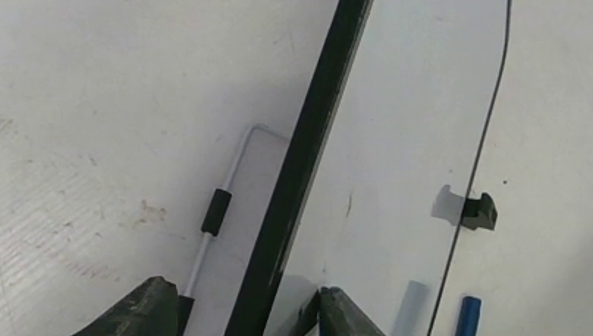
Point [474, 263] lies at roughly 43 centimeters from the camera.
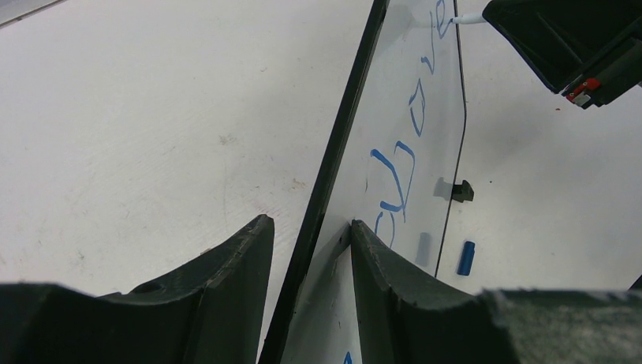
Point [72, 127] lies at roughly 39 centimeters from the camera.
